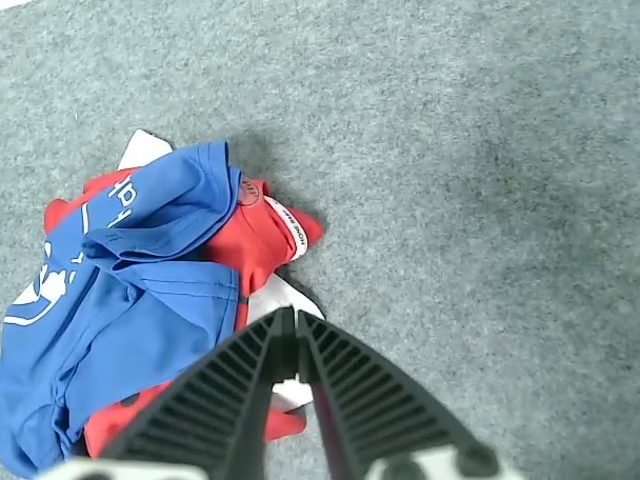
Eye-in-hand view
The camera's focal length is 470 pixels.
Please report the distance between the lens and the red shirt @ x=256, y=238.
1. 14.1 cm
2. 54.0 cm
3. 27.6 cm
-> 3
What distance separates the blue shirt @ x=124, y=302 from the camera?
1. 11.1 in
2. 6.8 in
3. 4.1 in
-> 1
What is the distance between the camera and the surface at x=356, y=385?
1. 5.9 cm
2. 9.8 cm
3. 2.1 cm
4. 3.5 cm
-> 2
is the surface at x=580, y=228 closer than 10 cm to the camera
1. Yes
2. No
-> 2
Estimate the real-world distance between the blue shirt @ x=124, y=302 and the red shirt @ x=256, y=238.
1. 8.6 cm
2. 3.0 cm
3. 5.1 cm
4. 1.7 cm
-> 1
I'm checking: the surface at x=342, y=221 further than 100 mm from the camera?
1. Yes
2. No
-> 1
